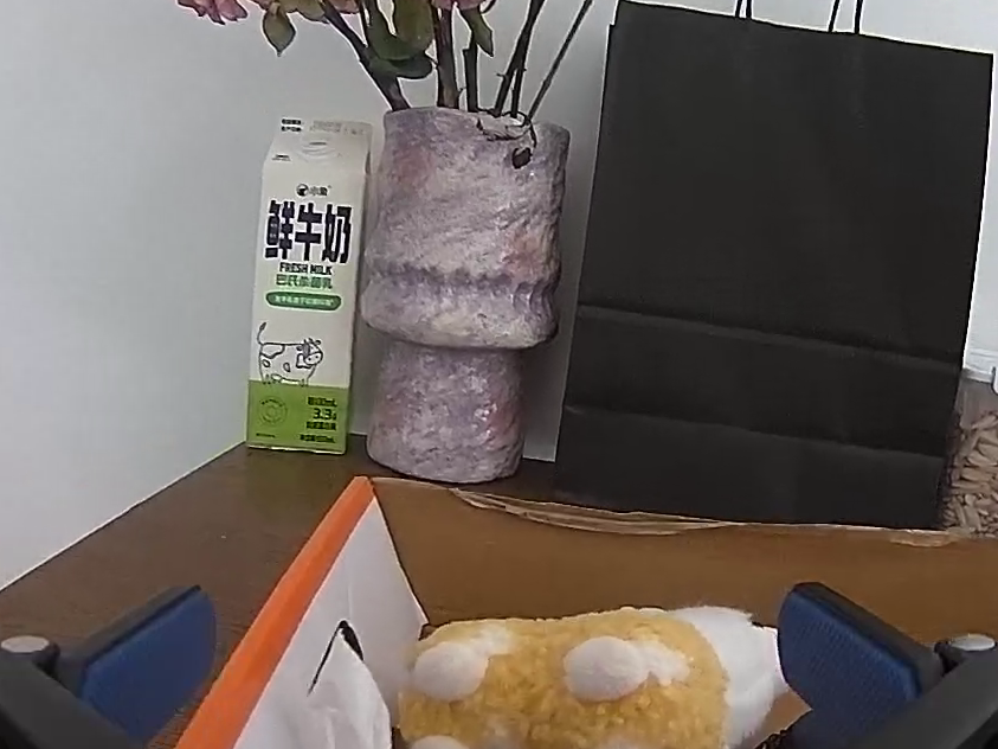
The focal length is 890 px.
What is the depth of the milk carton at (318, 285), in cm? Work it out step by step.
True size ≈ 7.0 cm
Edge pixels: (255, 280), (355, 289)
Apparent size = √((355 − 255)² + (289 − 280)²) = 100 px
Distance from the camera = focal length × true size ÷ apparent size = 890 × 7.0 ÷ 100 = 62.3 cm
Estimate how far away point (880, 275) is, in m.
0.510
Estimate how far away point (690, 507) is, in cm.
54.8
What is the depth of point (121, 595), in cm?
36.7
